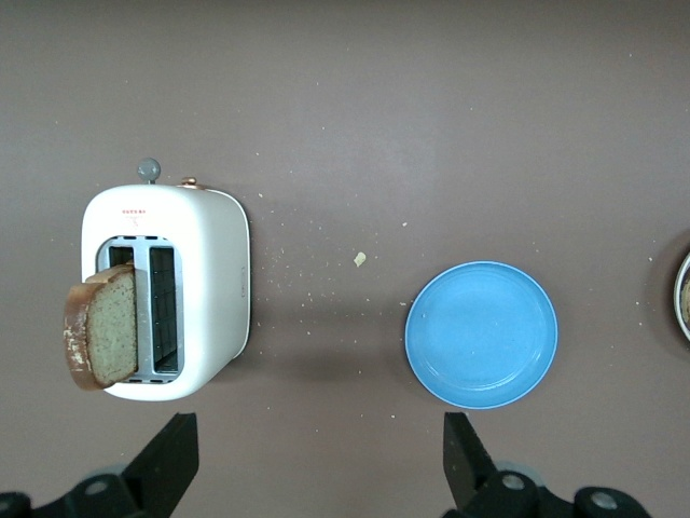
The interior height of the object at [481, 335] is 1.6 cm.
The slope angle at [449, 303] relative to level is 2 deg.
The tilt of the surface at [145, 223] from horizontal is 3 deg.
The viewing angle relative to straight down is 6 deg.
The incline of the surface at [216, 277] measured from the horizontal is 87 deg.
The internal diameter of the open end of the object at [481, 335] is 18.3 cm.
